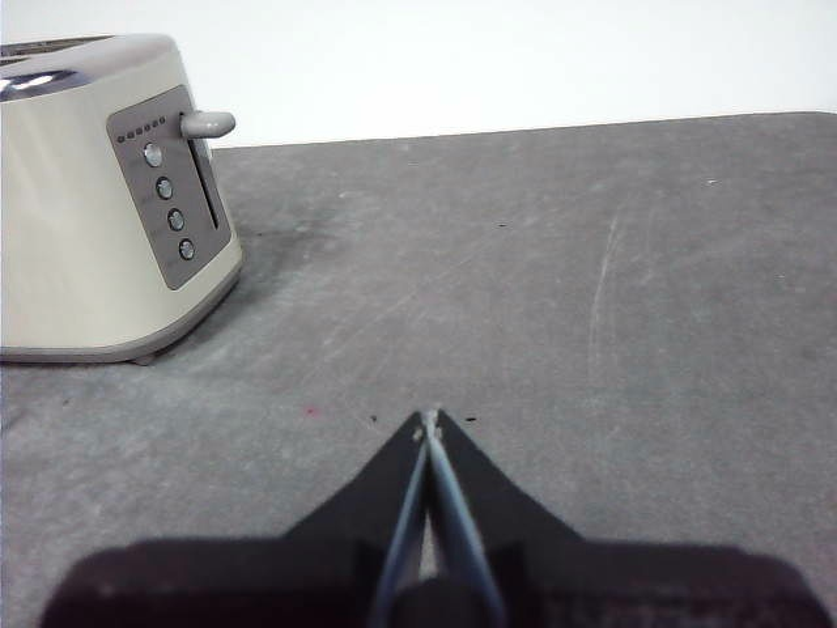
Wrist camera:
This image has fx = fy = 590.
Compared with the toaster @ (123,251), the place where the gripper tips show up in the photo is lower.
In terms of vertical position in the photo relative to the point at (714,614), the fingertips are further up.
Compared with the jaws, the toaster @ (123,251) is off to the left.
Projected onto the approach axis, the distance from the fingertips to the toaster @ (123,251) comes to 9 in.
